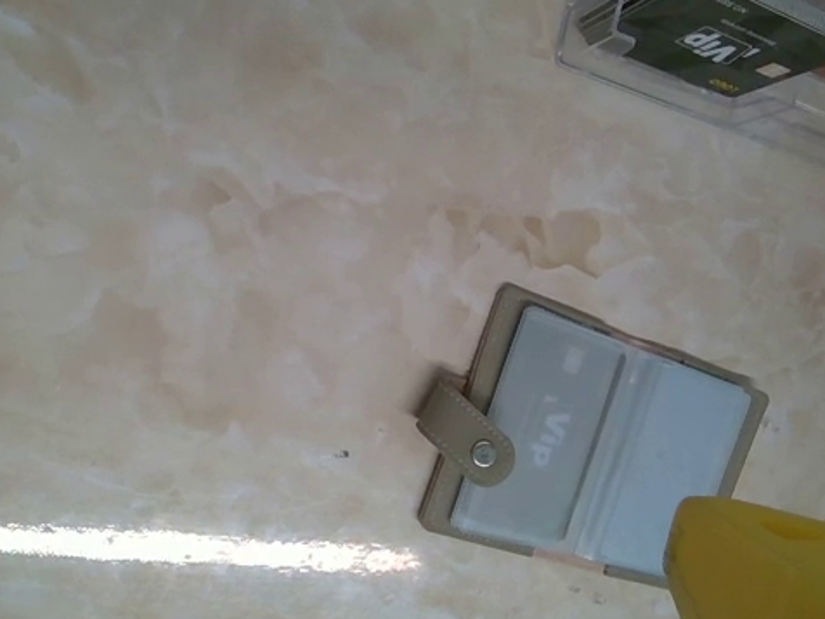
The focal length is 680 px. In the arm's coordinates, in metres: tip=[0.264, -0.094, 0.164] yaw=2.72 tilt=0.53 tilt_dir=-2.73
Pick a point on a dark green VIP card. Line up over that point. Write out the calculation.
Dark green VIP card: pixel (716, 28)
Where the gripper would land: (166, 345)
Gap right in the image ≈ 0.198 m
Gap up in the image ≈ 0.117 m
Image right, in the arm's axes = (cos(yaw), sin(yaw)) = (cos(2.72), sin(2.72)) = (-0.912, 0.409)
Image up, in the arm's axes = (-sin(yaw), cos(yaw)) = (-0.409, -0.912)
Move = gap right × image right + gap up × image up = 0.198 × (-0.912, 0.409) + 0.117 × (-0.409, -0.912) = (-0.228, -0.026) m
Target = tip + move = (0.264, -0.094) + (-0.228, -0.026) = (0.036, -0.120) m
Distance to move = √((-0.228)² + (-0.026)²) = 0.229 m
Lined up before moving (within 0.02 m)? 0.229 ≥ 0.02, so no
